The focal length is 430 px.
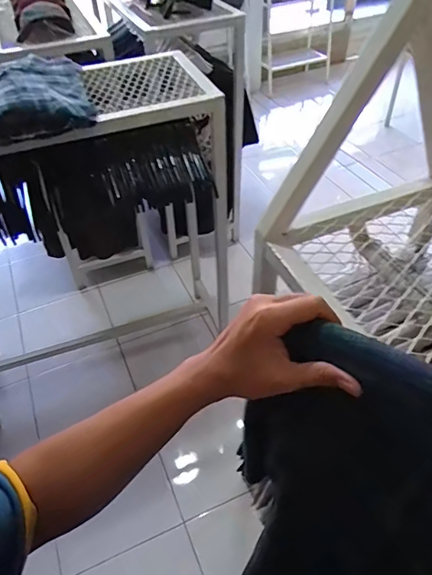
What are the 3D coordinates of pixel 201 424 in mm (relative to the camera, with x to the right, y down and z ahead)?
(-51, 481, 1498)

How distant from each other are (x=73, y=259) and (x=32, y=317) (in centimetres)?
34.9

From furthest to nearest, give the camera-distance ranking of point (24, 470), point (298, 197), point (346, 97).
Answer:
point (298, 197)
point (346, 97)
point (24, 470)

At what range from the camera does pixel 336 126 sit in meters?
0.59

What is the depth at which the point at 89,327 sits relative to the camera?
2.29 meters

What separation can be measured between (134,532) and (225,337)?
1275mm

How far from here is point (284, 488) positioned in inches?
16.63

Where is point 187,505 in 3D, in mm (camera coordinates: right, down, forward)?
(-95, 732, 1436)

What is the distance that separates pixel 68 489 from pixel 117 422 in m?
0.08

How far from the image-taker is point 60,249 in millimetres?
1950

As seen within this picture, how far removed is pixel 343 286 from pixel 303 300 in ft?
0.90

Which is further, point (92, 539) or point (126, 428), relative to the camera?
point (92, 539)

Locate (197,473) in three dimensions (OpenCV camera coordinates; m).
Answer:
(-0.064, 0.651, 1.493)

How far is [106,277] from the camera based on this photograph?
2.14 m

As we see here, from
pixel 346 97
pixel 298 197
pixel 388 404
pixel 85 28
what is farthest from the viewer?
pixel 85 28

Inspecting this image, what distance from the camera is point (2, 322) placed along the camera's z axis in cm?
199.7

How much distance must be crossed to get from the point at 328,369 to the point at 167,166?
3.443ft

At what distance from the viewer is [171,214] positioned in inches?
81.34

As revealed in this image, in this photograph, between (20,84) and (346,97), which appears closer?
(346,97)

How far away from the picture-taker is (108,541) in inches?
53.77

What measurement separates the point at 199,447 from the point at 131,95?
114.1cm

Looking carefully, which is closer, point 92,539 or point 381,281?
point 381,281

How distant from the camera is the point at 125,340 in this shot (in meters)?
1.86
